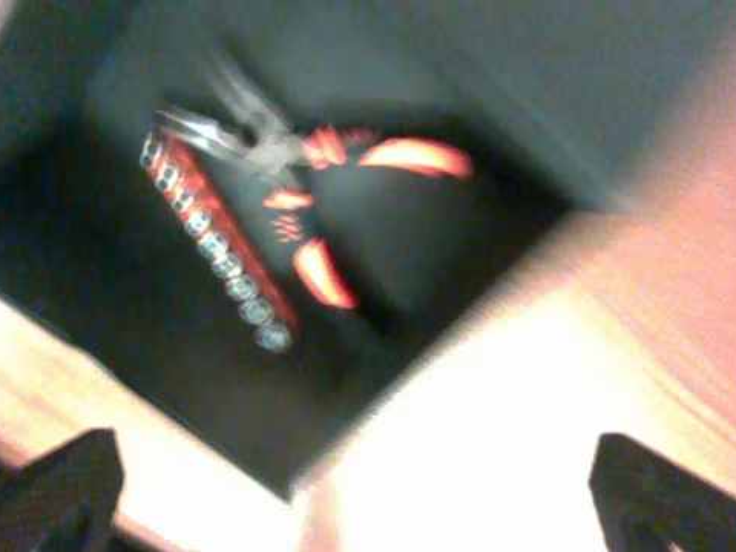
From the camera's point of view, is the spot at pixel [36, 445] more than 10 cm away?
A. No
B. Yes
B
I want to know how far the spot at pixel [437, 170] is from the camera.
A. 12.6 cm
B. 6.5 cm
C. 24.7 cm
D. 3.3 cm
C
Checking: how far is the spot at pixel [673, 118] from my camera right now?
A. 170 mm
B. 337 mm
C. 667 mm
A
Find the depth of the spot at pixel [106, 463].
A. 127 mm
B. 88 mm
B
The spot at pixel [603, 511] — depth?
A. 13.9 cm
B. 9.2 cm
B
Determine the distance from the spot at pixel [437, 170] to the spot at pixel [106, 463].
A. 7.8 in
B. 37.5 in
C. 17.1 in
A
